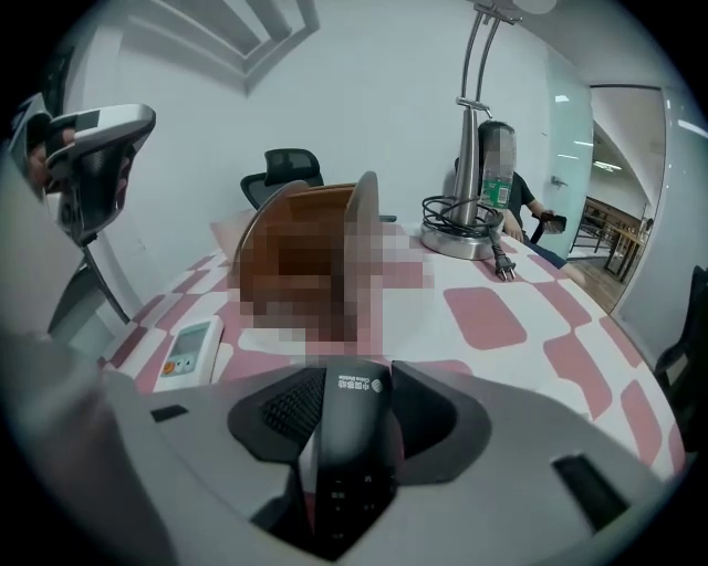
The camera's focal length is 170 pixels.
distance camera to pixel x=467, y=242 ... 229 millimetres
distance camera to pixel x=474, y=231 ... 236 millimetres
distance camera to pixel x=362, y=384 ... 98 millimetres
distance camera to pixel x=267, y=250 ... 141 millimetres
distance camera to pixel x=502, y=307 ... 145 millimetres
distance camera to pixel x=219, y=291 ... 221 millimetres
